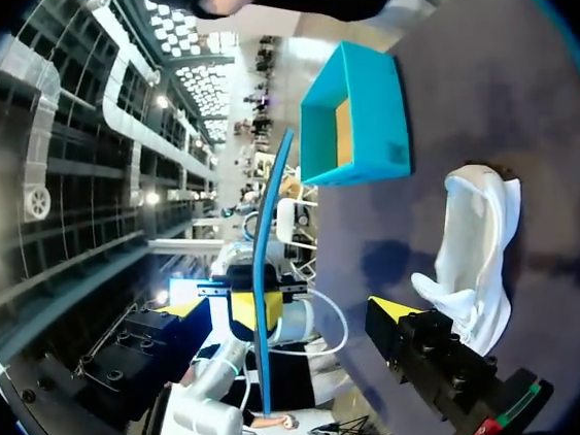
Nearer to camera: the surface at 166,260, or the surface at 405,360?
Answer:
The surface at 405,360
Checking: how far is the surface at 257,108 from the surface at 166,260?
Answer:
6.12 meters
Any idea how far the surface at 298,52 is from the surface at 143,185?
Answer:
5.70 meters
For the surface at 143,185 and the surface at 116,228, which is farther from the camera?
Answer:
The surface at 143,185
How far is the surface at 298,52 from where the picture was taken?
Answer:
3.84 meters
Which has the lower depth value, the surface at 257,108 or the surface at 113,214?
Answer:
The surface at 113,214
